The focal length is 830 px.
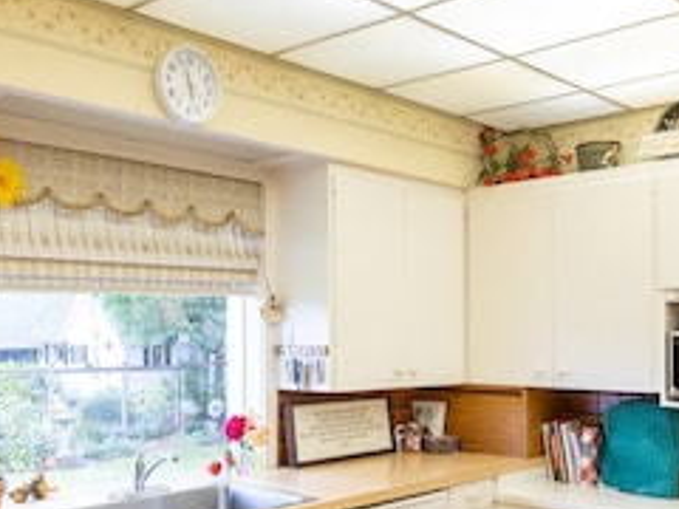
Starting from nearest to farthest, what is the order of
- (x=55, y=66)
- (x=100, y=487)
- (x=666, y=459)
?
(x=55, y=66)
(x=100, y=487)
(x=666, y=459)

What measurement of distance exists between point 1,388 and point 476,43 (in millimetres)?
2026

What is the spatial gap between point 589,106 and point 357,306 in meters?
1.38

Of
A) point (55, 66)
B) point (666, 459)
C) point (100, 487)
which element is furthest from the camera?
point (666, 459)

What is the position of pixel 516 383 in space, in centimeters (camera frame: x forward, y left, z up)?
(385, -79, -60)

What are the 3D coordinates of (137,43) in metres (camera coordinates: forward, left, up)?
(2.69, 0.66, 0.67)

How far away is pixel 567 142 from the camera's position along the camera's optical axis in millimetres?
4174

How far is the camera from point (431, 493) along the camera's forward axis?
10.5 ft

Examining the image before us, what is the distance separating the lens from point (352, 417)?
3.79m

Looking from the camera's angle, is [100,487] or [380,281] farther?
[380,281]

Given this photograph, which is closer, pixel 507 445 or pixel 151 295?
pixel 151 295

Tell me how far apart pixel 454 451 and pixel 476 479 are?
563mm

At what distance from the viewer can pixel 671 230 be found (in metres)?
3.48

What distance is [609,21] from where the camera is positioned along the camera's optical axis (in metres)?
2.86

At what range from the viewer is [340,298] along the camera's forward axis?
341 cm

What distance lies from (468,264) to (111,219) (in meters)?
1.82

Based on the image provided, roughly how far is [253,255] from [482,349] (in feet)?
3.98

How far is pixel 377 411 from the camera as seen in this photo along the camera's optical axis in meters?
3.91

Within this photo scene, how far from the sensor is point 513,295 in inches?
153

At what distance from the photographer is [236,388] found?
3523 millimetres

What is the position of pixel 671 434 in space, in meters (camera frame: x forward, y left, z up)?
(3.51, -1.35, -0.75)

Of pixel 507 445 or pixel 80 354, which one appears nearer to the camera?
pixel 80 354

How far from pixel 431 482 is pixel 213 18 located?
1864 millimetres
